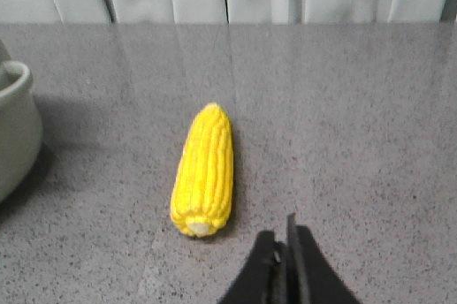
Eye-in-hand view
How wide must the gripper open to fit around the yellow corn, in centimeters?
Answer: 4.9 centimeters
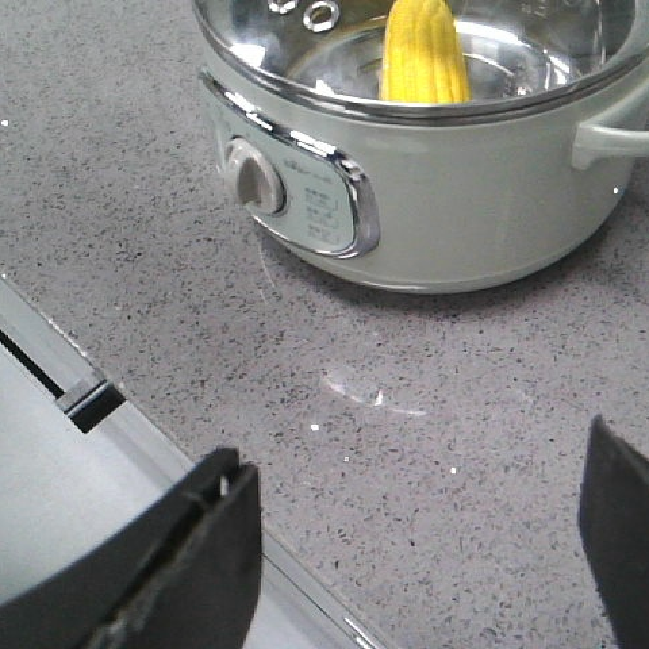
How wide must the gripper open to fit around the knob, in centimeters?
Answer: 3.8 centimeters
